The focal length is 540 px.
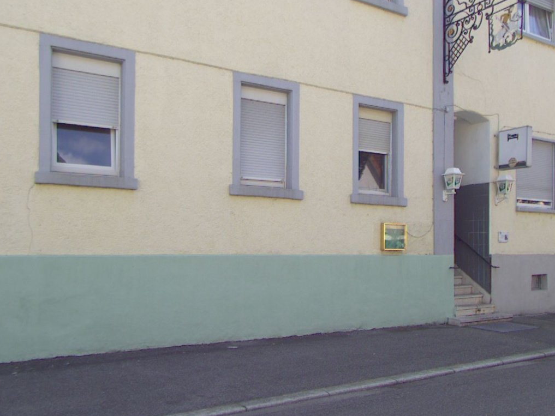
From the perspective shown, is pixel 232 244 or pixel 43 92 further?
pixel 232 244

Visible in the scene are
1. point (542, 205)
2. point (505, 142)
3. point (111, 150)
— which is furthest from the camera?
point (542, 205)

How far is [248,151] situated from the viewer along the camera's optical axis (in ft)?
27.7

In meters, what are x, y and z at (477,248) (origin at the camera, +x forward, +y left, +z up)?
(11.36, -4.19, -0.82)

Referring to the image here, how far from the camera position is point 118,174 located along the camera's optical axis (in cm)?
711

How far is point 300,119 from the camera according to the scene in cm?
875

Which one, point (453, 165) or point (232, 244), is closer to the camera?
point (232, 244)

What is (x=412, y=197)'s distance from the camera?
10062 mm

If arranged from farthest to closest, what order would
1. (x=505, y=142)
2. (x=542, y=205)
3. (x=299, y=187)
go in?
1. (x=542, y=205)
2. (x=505, y=142)
3. (x=299, y=187)

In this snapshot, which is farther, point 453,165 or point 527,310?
point 527,310

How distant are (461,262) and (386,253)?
2901 mm

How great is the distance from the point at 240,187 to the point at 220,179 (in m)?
0.33

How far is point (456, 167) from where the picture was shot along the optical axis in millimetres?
11867

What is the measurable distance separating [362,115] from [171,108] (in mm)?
3689

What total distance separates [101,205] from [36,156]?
97 centimetres

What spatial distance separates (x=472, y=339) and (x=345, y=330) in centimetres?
196

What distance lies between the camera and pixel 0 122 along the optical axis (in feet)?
21.1

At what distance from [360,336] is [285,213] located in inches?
85.8

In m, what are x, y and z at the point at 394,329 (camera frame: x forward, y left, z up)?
(9.06, -1.99, -1.98)

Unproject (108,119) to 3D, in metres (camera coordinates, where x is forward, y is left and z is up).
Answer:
(7.28, 2.29, 1.15)

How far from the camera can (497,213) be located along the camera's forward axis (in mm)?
11423

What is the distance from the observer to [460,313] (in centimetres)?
1003

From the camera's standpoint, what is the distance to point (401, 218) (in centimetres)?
986
